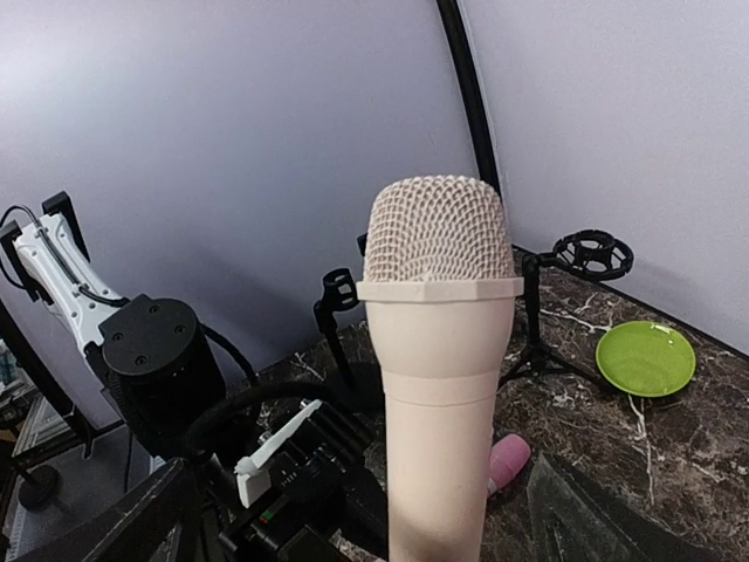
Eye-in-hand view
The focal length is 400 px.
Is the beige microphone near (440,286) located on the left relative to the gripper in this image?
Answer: no
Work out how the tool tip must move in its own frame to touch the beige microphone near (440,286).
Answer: right: 0.019 metres / up: 0.044 metres / forward: 0.026 metres
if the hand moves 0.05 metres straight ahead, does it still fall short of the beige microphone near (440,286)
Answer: no
